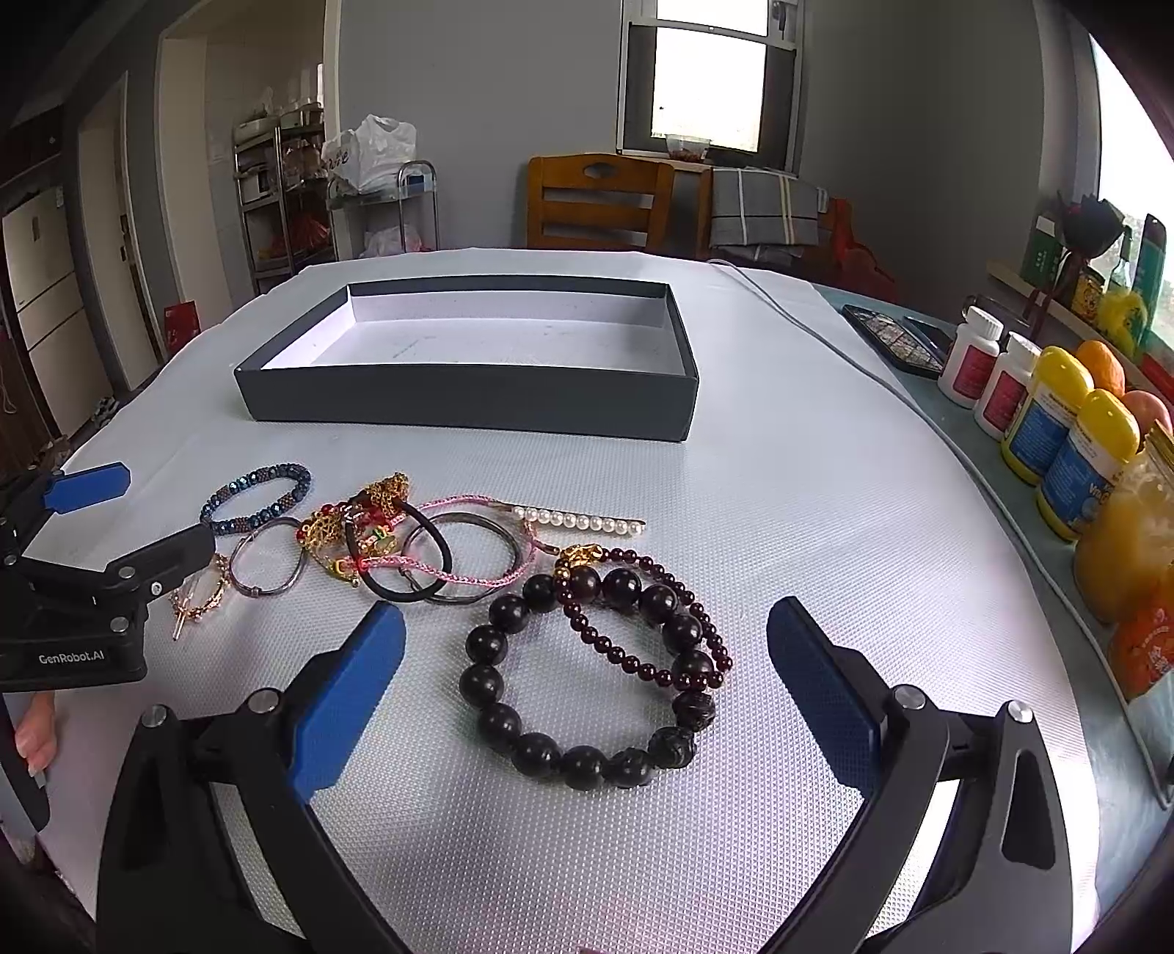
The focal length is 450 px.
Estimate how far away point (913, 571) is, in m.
0.177
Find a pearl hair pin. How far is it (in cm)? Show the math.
Position in the image: (532, 514)
Edge pixels: (513, 513), (644, 529)
Span in pixels = sqrt((644 - 513)**2 + (529 - 513)**2) = 132 px
Physical span ~ 5.6 cm
Distance from the camera = focal length * physical span / span in pixels = 450 * 5.6 / 132 = 19.1 cm
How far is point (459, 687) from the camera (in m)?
0.130
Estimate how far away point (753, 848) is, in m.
0.096
